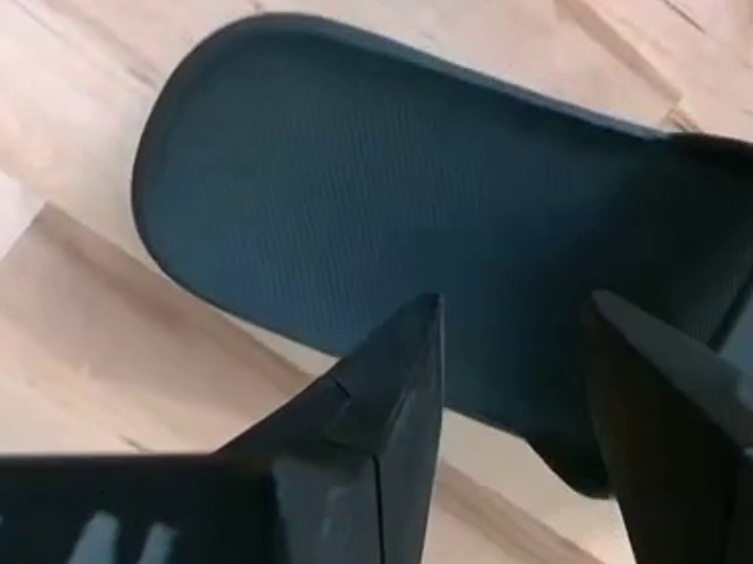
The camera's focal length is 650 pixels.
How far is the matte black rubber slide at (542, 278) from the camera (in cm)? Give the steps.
Actual span ≈ 9.4 cm
Opposite edges: (473, 415), (622, 122)
Apparent span = sqrt((622 - 473)^2 + (415 - 122)^2) = 329 px
Distance = focal length * actual span / apparent span = 650 * 9.4 / 329 = 18.6 cm
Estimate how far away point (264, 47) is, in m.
0.16
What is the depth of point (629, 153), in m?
0.18
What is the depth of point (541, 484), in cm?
20.7
